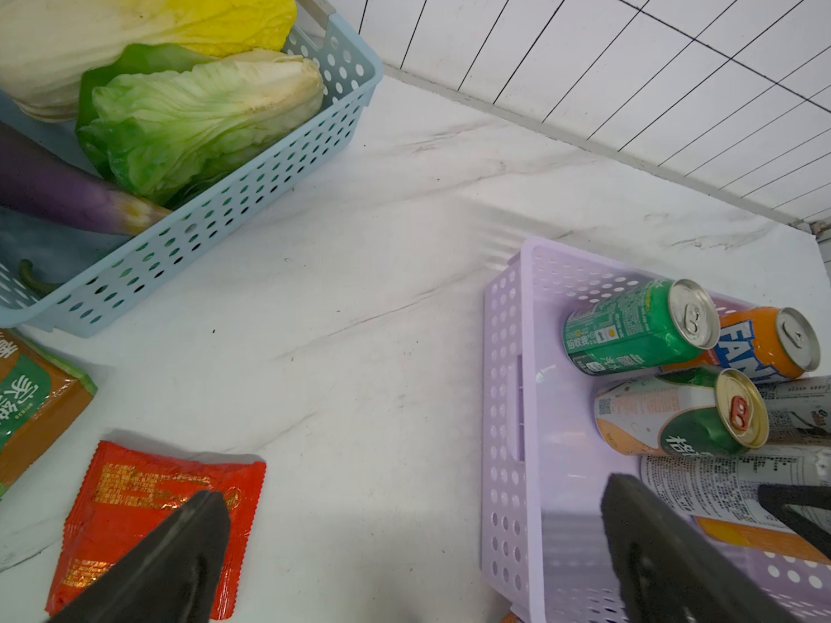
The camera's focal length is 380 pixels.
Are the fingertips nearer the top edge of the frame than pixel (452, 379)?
no
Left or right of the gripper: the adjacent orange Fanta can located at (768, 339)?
right
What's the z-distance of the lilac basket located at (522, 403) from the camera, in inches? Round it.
10
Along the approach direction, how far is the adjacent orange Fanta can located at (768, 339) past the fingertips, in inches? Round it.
8
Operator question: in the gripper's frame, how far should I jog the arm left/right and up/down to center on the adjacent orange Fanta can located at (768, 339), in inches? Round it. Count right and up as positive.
(13, -4)
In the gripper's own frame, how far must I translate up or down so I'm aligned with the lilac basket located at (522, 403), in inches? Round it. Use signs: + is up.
-4
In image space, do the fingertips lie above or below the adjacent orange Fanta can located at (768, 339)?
below
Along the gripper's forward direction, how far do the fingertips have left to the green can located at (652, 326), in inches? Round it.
7
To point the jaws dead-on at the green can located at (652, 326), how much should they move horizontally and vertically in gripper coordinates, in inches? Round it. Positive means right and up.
(8, -3)
